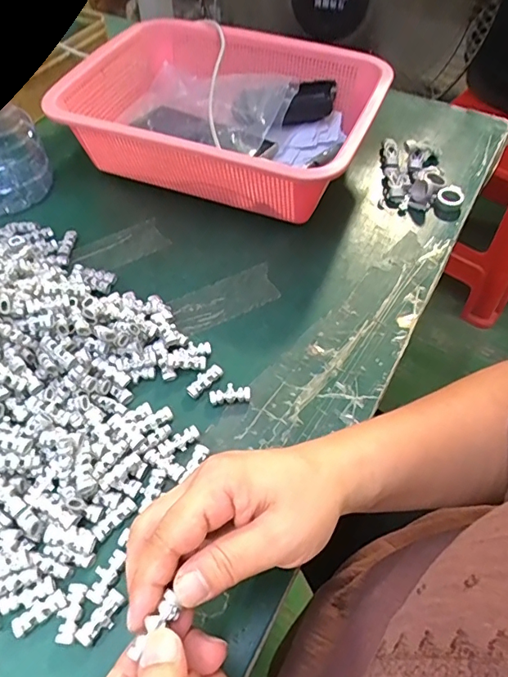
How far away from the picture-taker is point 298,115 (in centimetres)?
52.4

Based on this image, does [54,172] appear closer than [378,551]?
No

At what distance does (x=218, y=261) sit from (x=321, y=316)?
0.112 metres

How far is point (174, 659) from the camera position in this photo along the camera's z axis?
19.5 centimetres

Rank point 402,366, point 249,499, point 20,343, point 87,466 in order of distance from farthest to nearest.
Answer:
point 402,366 → point 20,343 → point 87,466 → point 249,499

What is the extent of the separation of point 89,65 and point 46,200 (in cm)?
14.3

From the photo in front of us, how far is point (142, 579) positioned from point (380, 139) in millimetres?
489

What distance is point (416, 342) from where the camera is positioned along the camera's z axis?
4.145ft

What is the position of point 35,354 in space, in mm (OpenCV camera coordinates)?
(-160, 12, 356)

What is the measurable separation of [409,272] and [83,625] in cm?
36.3

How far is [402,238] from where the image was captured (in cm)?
46.0

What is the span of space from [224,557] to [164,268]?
0.930 ft

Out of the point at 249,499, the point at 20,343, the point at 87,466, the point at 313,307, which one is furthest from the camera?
the point at 313,307

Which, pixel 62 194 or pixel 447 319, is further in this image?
pixel 447 319

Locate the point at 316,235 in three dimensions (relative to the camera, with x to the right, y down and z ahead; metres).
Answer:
(0.060, -0.100, 0.467)

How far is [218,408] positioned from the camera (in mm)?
357

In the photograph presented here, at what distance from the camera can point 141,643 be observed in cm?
20.5

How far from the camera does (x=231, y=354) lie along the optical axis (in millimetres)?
385

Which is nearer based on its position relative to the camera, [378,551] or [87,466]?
[87,466]

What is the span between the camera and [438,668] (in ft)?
0.610

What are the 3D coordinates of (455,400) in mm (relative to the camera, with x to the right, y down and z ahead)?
(129, 40, 309)

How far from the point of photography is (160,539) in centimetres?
21.9

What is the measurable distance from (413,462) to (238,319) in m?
0.193
